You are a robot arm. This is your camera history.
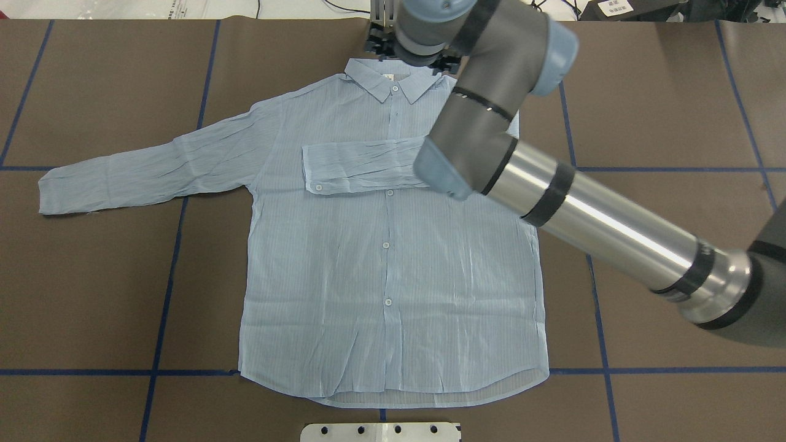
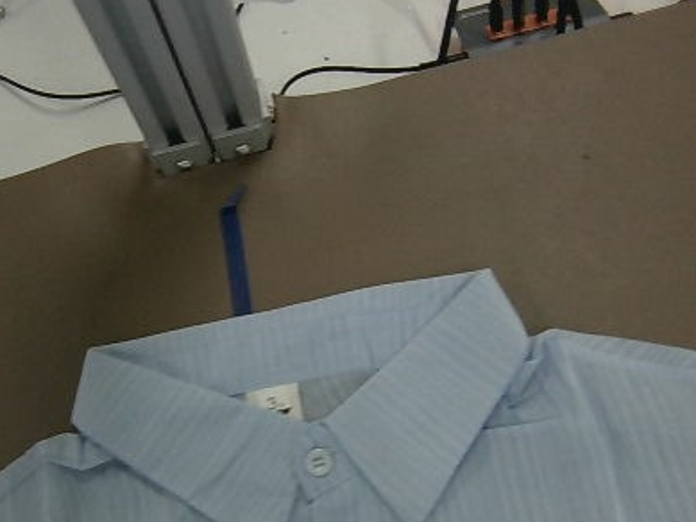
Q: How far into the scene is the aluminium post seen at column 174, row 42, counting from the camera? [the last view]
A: The aluminium post seen at column 174, row 42 lies at roughly 14.7 inches from the camera.
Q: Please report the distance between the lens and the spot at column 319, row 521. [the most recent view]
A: The z-distance from the camera to the spot at column 319, row 521 is 14.3 inches.
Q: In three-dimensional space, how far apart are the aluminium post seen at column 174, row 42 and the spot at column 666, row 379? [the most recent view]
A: A straight line from the aluminium post seen at column 174, row 42 to the spot at column 666, row 379 would be 10.5 inches long.
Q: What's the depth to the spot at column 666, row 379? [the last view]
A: In camera coordinates, the spot at column 666, row 379 has a depth of 14.8 inches.
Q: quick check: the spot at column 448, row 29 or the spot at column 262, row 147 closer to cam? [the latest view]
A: Depth-wise, of the spot at column 448, row 29 and the spot at column 262, row 147, the nearer is the spot at column 262, row 147.
